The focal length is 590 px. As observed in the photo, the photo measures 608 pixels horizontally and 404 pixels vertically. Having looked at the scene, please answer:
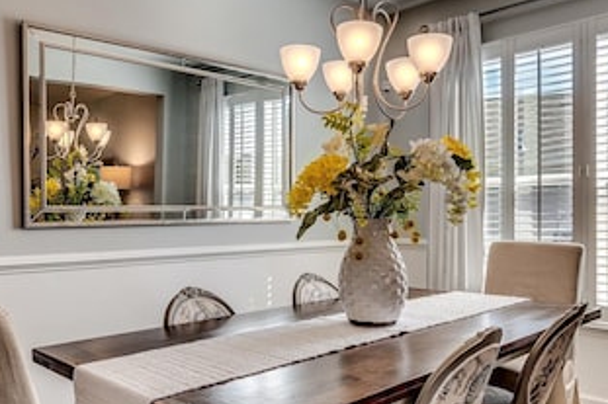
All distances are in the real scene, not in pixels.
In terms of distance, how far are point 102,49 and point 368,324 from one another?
71.7 inches

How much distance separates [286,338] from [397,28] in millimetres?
3200

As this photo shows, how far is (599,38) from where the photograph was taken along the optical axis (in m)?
3.37

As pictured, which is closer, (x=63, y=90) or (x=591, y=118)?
(x=63, y=90)

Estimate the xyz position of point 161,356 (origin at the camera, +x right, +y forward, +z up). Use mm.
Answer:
(-414, 1675, -446)

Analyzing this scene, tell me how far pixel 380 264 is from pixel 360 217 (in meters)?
0.19

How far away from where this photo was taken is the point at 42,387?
2.62m

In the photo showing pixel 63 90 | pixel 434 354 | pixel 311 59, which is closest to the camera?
pixel 434 354

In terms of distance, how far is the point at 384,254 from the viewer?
207cm

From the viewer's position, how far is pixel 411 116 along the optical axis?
171 inches

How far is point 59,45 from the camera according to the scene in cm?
264

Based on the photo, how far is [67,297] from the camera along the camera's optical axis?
2.68m

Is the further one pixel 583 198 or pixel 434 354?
pixel 583 198

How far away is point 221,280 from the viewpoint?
3343 millimetres

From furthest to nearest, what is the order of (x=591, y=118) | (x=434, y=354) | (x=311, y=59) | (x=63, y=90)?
(x=591, y=118), (x=63, y=90), (x=311, y=59), (x=434, y=354)

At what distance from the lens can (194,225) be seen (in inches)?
128

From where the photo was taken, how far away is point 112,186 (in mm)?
2851

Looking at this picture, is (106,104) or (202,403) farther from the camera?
(106,104)

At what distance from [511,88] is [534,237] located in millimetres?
936

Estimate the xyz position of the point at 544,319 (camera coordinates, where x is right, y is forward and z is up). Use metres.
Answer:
(0.91, 2.27, -0.45)

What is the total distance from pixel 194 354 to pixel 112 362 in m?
0.23

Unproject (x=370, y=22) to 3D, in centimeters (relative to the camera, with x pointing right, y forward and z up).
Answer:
(23, 207, 63)

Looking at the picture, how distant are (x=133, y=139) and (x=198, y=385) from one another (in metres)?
1.80
